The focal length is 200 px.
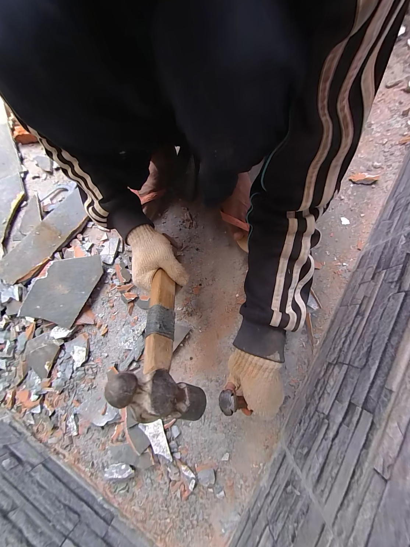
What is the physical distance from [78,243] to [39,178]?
0.855ft

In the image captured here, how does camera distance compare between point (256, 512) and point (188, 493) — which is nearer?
point (256, 512)

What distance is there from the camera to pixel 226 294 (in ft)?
1.525

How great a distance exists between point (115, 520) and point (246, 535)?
0.213m

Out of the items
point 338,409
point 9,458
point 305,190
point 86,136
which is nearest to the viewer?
point 305,190

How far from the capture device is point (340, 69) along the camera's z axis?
152 mm

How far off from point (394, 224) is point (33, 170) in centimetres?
89.1

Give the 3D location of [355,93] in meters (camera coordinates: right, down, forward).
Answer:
(0.125, -0.149, 0.170)

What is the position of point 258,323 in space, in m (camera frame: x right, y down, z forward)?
(0.071, 0.065, 0.269)

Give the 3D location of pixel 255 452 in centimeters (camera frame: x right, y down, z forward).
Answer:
(9.3, 33.2, 37.9)

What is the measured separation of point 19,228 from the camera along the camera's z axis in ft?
1.693

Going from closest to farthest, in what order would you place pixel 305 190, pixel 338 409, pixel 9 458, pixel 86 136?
pixel 305 190 → pixel 338 409 → pixel 86 136 → pixel 9 458

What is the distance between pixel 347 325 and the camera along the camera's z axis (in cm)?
34.9

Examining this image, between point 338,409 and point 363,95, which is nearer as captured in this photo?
point 363,95

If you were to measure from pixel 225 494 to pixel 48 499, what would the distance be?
28.4 cm

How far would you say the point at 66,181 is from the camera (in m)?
0.572

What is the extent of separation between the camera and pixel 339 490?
0.698ft

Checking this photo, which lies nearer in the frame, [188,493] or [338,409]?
[338,409]

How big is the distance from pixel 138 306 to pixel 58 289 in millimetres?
172

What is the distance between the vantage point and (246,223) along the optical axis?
0.455 metres

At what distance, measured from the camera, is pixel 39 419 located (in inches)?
16.03

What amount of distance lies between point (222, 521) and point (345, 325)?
400mm

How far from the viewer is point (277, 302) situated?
27.5 cm
